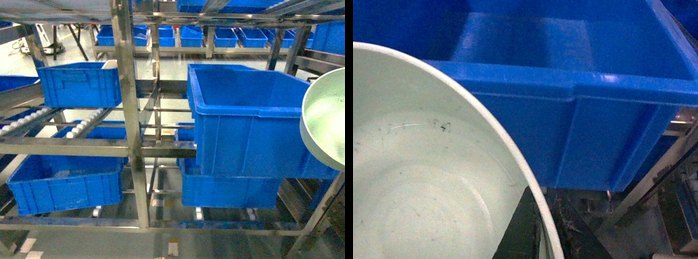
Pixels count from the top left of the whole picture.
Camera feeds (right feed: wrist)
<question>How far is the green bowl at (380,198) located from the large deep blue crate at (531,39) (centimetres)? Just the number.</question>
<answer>55.4</answer>
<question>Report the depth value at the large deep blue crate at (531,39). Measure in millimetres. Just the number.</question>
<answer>622</answer>
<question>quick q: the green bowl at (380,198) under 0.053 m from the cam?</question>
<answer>nope</answer>
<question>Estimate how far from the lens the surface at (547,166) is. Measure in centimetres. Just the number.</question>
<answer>33.0</answer>
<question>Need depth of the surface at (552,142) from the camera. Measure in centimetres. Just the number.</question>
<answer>29.6</answer>
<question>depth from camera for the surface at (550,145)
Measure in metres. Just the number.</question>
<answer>0.301</answer>
